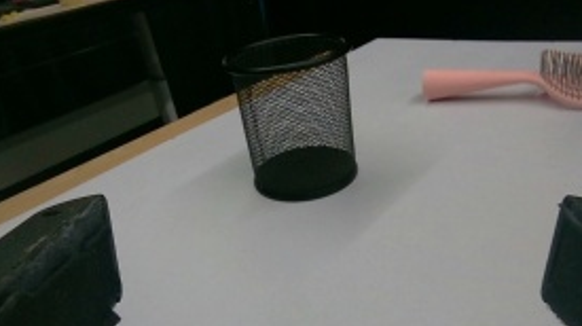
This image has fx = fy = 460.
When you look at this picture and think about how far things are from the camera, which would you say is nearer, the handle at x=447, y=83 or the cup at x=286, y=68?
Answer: cup
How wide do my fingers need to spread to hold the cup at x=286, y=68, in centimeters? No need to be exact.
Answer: 8
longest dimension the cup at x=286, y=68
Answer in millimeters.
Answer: 126
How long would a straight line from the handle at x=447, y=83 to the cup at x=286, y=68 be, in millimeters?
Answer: 242
